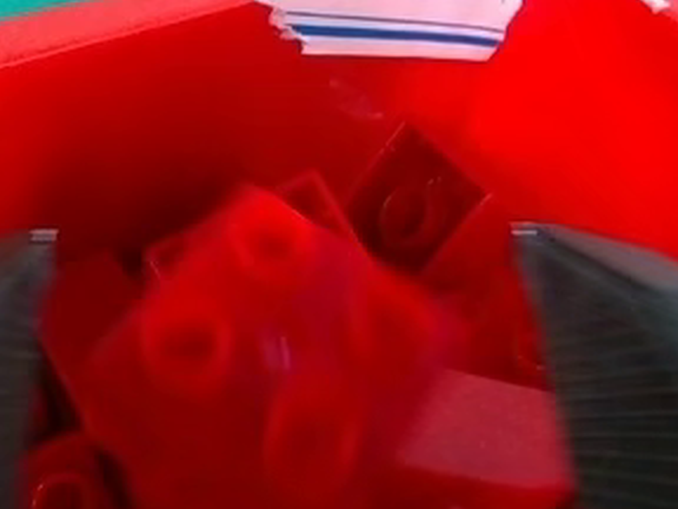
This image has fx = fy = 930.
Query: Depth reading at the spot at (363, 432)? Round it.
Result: 12 centimetres
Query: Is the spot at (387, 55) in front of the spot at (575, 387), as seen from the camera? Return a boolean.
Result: False
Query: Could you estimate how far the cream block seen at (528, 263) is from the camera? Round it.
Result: Not in view
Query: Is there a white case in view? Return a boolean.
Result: False
